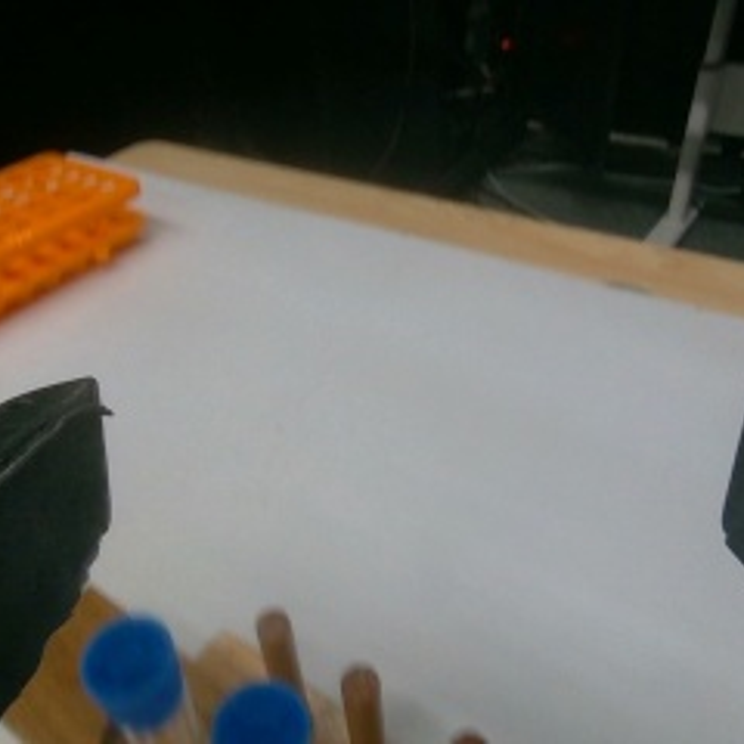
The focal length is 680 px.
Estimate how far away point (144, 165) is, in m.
0.685
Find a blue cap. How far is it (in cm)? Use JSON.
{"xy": [271, 705], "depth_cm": 11.5}
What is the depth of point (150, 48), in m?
1.408
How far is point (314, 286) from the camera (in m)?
0.444
